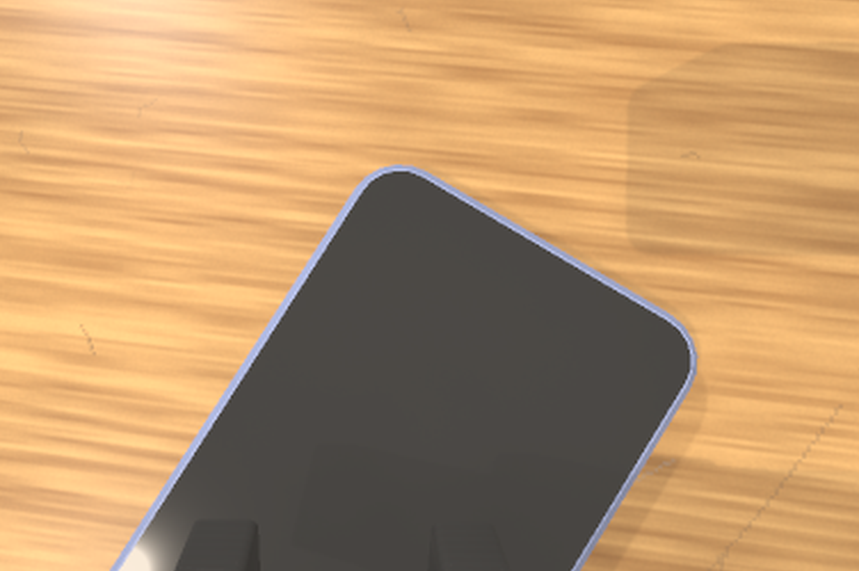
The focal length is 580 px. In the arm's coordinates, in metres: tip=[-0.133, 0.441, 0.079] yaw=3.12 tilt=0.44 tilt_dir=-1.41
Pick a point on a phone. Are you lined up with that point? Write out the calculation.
Phone: pixel (387, 444)
Spot straight below the gripper: (354, 537)
Offset right in the picture ≈ 0.006 m
Offset up in the picture ≈ 0.017 m
Picture right, in the arm's axes = (cos(yaw), sin(yaw)) = (cos(3.12), sin(3.12)) = (-1.000, 0.022)
Picture up, in the arm's axes = (-sin(yaw), cos(yaw)) = (-0.022, -1.000)
Move = offset right × picture right + offset up × picture up = 0.006 × (-1.000, 0.022) + 0.017 × (-0.022, -1.000) = (-0.006, -0.017) m
Goal = tip + move = (-0.133, 0.441) + (-0.006, -0.017) = (-0.139, 0.424) m
Length of the move = √((-0.006)² + (-0.017)²) = 0.018 m
Lined up (within 0.02 m)? 0.018 < 0.02, so yes
